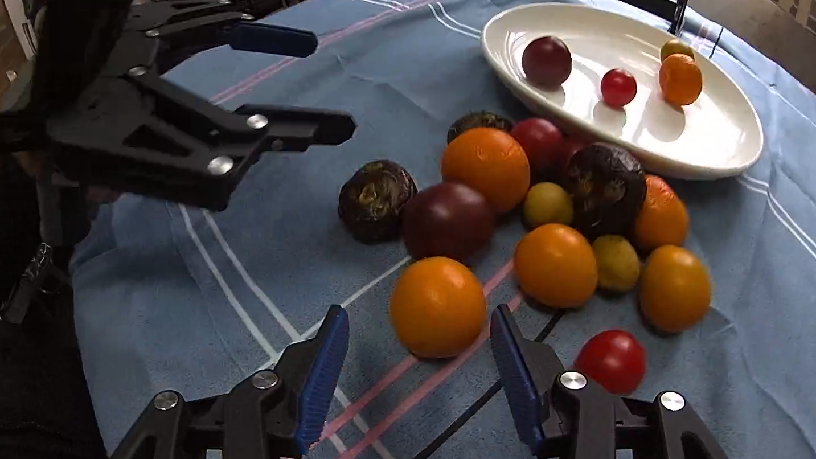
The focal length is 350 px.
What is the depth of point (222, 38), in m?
0.149
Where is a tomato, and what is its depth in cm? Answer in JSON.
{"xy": [612, 359], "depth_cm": 11.1}
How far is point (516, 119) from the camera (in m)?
0.232
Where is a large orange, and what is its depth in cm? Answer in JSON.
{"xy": [439, 313], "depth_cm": 12.3}
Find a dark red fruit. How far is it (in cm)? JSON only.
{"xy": [448, 220], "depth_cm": 14.4}
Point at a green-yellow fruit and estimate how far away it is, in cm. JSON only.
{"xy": [616, 257], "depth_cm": 14.1}
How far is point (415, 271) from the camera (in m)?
0.132
